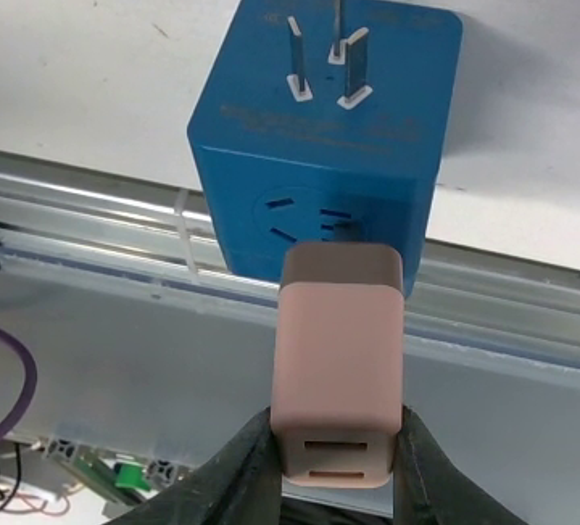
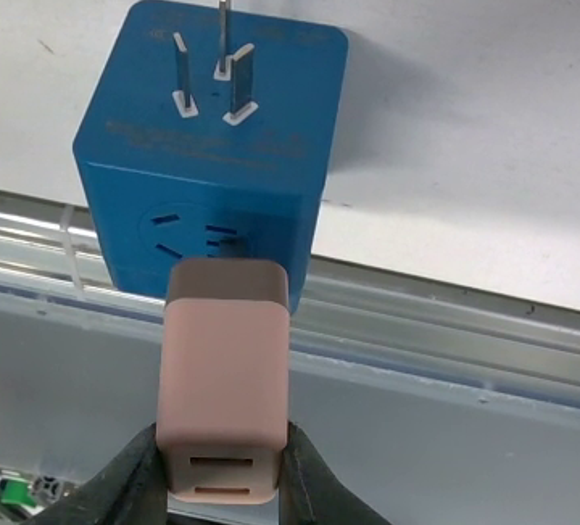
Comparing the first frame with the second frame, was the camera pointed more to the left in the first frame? Yes
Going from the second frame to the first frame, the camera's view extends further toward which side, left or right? Left
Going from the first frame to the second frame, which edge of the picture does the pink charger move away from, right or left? Right
